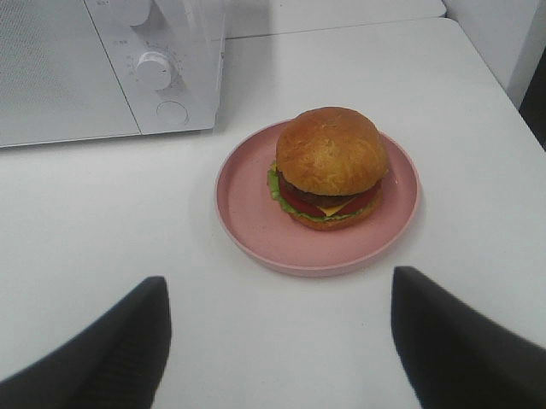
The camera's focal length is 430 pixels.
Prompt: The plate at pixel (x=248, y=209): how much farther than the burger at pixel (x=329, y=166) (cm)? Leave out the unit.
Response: 8.5

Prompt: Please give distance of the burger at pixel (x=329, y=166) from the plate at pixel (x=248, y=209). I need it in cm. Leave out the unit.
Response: 11.9

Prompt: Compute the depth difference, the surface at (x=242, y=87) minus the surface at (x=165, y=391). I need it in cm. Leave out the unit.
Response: 26.2

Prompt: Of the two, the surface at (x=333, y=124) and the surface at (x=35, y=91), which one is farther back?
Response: surface at (x=35, y=91)

